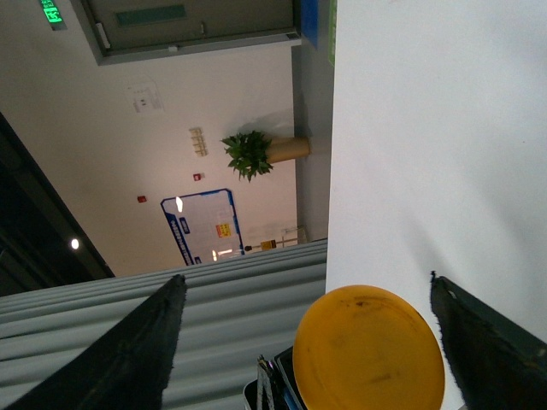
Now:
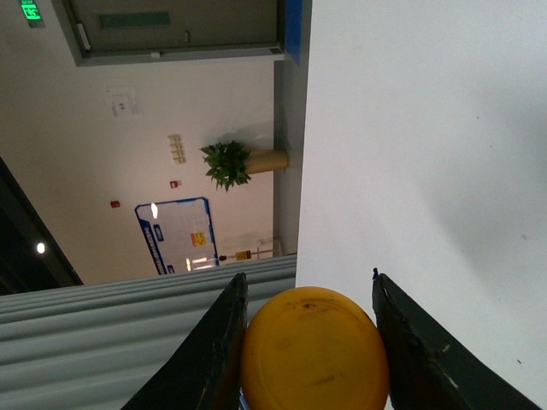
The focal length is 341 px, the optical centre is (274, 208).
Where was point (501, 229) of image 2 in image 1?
out of view
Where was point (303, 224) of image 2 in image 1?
[332, 205]
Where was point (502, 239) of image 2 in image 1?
out of view
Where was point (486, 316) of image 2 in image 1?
out of view
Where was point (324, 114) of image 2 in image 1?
[351, 86]
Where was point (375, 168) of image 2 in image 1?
[411, 136]
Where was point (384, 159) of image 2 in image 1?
[421, 124]
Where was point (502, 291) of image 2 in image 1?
out of view
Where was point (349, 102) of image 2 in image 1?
[379, 68]
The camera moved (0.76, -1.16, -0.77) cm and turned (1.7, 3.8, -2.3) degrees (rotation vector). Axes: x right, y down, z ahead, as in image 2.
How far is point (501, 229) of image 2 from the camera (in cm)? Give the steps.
Match in image 1: out of view, so can't triangulate
Estimated depth ≈ 16.3 cm
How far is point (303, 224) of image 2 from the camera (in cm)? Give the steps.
Match in image 1: (332, 205)
Lens distortion: small
With the camera's turn undone = (332, 205) rotated by (-1.7, -3.8, 2.3) degrees = (309, 217)
Shift in y = 217 - 224 = -7 px, too small to triangulate
Estimated depth ≈ 55.0 cm
